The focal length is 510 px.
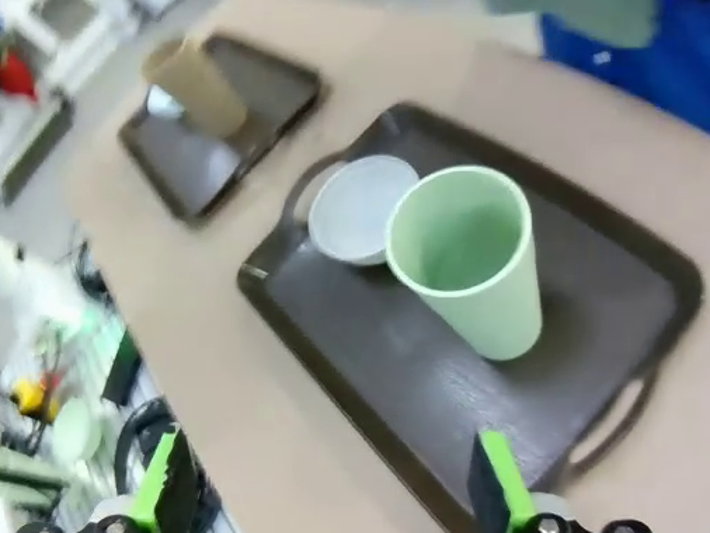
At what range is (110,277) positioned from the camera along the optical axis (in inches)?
28.07

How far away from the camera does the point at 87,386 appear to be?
84.9 cm

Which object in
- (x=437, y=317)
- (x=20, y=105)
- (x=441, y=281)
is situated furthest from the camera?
(x=20, y=105)

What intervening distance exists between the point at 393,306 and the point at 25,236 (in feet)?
10.79

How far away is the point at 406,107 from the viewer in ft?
1.82

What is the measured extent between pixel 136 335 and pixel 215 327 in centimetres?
14.0

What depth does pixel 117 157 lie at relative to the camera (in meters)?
0.88

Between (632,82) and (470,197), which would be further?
(632,82)

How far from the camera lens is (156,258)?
67.7 centimetres

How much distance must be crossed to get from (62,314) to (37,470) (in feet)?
1.09

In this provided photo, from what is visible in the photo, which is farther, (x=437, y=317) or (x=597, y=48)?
(x=597, y=48)

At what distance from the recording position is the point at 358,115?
62.2 cm

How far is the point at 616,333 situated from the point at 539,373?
0.237ft

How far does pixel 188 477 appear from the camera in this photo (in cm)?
12.5

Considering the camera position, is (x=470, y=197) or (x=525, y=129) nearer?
(x=470, y=197)

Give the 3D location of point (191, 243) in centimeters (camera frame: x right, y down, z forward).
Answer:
(-21.8, -3.2, 65.6)

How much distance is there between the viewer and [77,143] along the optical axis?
3.10m

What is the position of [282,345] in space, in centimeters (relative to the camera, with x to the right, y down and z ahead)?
(-7.4, 8.2, 51.7)

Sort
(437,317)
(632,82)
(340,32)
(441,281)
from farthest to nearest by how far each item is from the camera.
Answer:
(340,32)
(632,82)
(437,317)
(441,281)

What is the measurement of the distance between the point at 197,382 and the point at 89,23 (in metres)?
4.08

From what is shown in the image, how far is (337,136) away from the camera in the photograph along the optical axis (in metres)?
0.62

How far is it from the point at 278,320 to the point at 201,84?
1.112ft

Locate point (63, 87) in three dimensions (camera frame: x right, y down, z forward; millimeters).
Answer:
(-2393, -1534, 3583)
